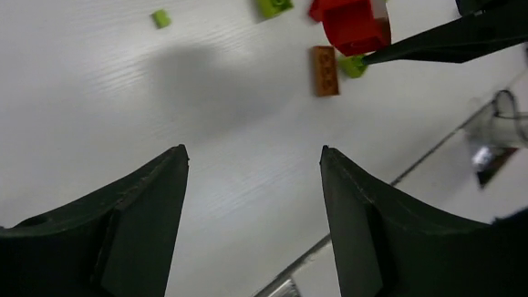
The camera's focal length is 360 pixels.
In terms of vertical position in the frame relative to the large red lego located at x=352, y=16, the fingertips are further down.
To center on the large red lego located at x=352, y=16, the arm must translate right.
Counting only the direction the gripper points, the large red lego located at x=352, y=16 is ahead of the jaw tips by 4 in.
